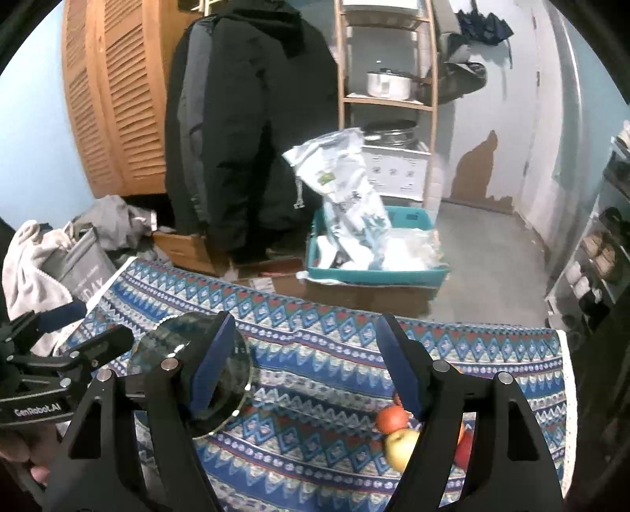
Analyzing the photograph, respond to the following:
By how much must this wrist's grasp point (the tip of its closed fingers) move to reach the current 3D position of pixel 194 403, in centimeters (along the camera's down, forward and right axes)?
(1.4, -6.4, -3.9)

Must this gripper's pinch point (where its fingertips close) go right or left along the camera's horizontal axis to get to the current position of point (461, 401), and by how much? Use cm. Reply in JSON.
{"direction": "right", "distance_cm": 5.0}

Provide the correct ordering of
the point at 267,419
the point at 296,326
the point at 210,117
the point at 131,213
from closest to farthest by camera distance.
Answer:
the point at 267,419 < the point at 296,326 < the point at 210,117 < the point at 131,213

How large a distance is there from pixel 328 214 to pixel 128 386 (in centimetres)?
55.6

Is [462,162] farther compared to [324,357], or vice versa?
[462,162]

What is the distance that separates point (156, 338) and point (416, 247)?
623 millimetres

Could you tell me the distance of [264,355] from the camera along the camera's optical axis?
1.280ft

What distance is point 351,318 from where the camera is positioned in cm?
40.9

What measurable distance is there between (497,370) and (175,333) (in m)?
0.623

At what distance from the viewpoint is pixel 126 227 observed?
772mm

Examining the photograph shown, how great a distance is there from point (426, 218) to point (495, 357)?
1.525ft

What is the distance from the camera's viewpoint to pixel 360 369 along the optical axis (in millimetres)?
351

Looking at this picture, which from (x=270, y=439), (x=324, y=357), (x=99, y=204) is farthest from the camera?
(x=99, y=204)

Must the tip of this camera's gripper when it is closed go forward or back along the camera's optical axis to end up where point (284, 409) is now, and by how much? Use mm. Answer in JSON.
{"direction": "forward", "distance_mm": 165}

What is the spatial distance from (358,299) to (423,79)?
746 millimetres

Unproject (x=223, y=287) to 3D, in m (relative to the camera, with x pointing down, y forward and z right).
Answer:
(0.070, 0.494, -0.173)

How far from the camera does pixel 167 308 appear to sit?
0.476 m

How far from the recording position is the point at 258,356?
39.0 centimetres

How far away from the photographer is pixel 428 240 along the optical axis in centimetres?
50.1

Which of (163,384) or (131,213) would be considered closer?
(163,384)

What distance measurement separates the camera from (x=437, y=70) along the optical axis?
1.669ft

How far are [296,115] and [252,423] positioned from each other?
66.3 centimetres

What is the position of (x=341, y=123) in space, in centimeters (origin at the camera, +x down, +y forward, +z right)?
(-39.7, 65.1, 11.1)

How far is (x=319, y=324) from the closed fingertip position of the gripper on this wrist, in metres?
0.281

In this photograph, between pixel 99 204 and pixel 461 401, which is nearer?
pixel 461 401

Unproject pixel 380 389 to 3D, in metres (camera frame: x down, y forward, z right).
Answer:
(0.210, 0.325, 0.119)

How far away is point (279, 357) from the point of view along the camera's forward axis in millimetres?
378
